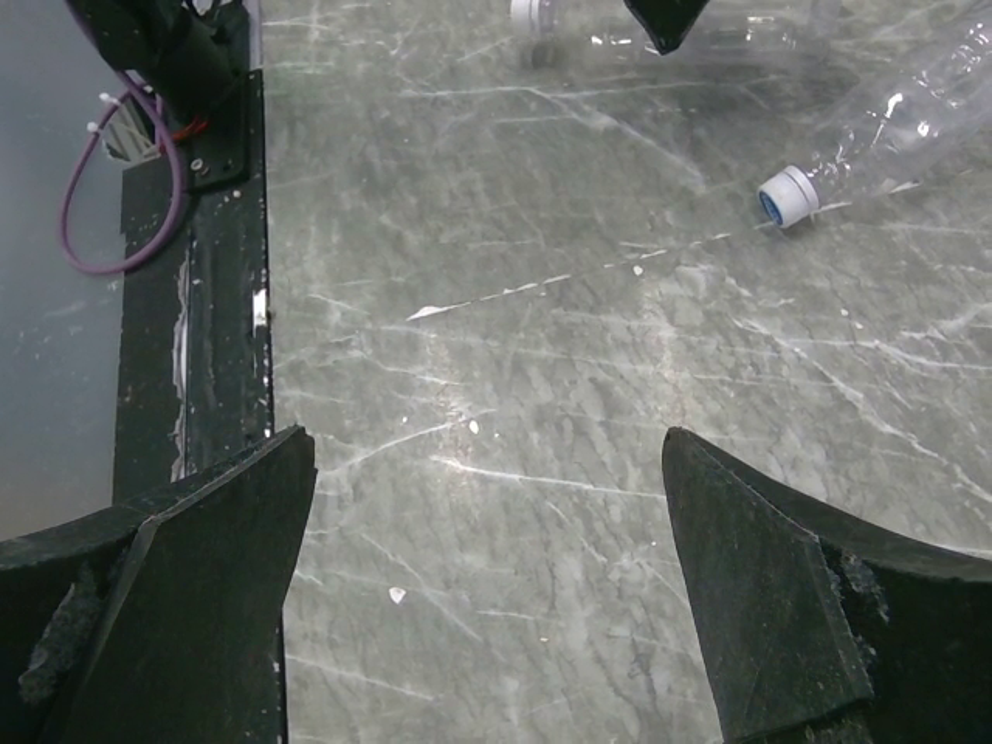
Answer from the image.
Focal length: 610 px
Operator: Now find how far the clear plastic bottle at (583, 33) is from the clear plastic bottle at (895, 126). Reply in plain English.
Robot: I get 231 millimeters.
